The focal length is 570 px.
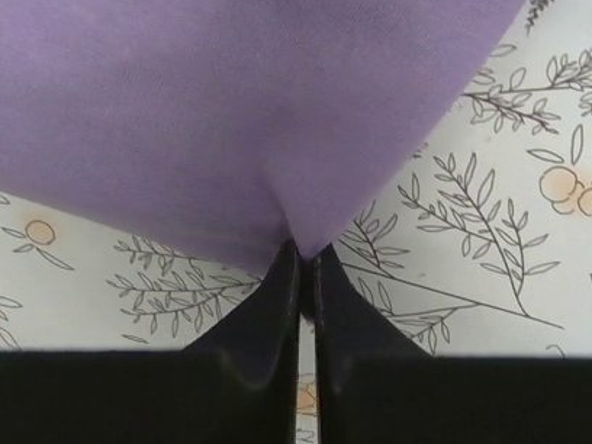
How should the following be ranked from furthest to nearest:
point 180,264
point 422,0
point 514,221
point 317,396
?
point 180,264, point 514,221, point 422,0, point 317,396

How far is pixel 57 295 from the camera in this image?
0.175 m

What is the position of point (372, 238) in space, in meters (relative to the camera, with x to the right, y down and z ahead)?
(0.020, 0.004, 0.151)

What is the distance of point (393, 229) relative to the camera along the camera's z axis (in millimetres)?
149

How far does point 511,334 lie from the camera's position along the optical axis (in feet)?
0.521

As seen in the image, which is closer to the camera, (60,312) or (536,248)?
(536,248)

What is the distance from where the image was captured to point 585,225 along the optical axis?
14.1 cm

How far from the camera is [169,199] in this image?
0.147 metres

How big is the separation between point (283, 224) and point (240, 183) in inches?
0.60

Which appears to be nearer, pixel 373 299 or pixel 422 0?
pixel 422 0

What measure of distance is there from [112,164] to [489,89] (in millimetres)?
93

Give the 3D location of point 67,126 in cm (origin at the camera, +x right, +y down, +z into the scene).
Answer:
(-5.6, -2.3, 13.9)

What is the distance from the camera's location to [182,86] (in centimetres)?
13.2

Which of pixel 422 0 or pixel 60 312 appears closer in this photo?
pixel 422 0

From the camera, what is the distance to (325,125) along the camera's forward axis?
13.3cm

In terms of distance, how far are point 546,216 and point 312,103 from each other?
6.5cm

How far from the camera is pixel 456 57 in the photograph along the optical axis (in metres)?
0.123

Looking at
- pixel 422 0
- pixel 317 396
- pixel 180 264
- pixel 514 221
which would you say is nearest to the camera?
pixel 317 396

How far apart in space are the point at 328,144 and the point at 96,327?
9.6 cm

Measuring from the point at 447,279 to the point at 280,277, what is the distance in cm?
5.8

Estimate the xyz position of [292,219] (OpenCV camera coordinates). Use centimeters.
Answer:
(-0.1, -0.1, 14.4)

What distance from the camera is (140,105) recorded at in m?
0.135
